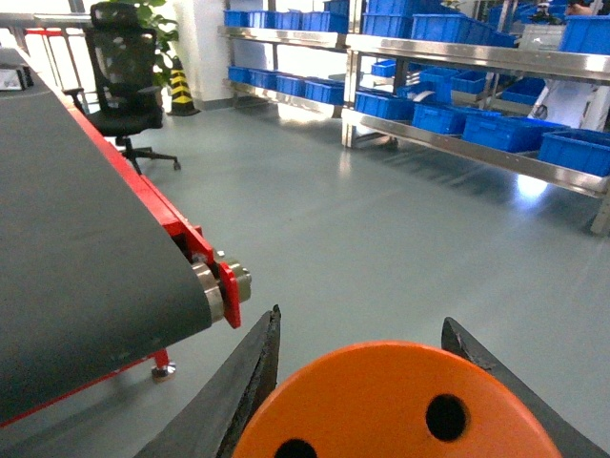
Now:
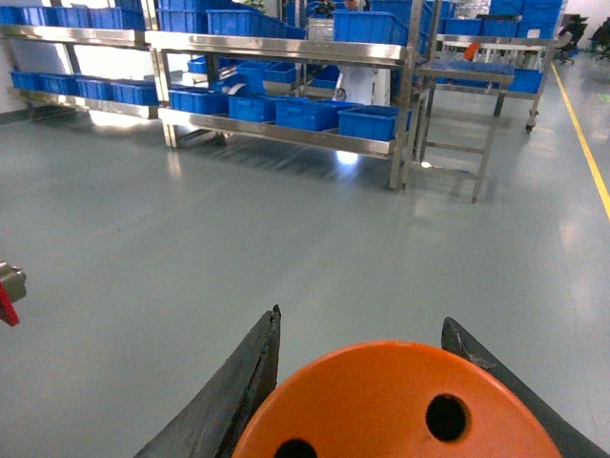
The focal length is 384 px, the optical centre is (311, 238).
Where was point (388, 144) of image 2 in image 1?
[604, 180]
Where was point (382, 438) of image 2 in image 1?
on the gripper
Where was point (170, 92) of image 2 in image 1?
[357, 93]
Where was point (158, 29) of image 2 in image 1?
[360, 32]
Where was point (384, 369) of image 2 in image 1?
on the gripper
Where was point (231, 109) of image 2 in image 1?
[415, 117]
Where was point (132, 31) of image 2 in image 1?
[334, 34]
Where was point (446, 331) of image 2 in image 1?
on the gripper
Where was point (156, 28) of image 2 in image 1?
[358, 31]
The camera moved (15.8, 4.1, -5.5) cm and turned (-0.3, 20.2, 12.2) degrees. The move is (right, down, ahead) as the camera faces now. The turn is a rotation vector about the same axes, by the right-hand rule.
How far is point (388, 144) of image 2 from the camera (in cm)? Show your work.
Match in image 1: (604, 180)
Lens distortion: small
Without the rotation = (604, 180) rotated by (0.3, -20.2, -12.2) degrees = (416, 150)
Disparity in x = 416 − 388 = 28 px
Pixels from centre = 416 − 311 = 105 px
Depth = (focal length × move right − pixels from centre × move ahead) ÷ disparity = (384 × 15.8 − 105 × (-5.5)) ÷ 28 = (6067.2 − (-577.5)) ÷ 28 = 6644.7 ÷ 28 = 237.3 cm
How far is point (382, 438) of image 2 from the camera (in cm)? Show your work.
Match in image 1: it moves with the camera, so can't triangulate
Estimated depth ≈ 5.9 cm
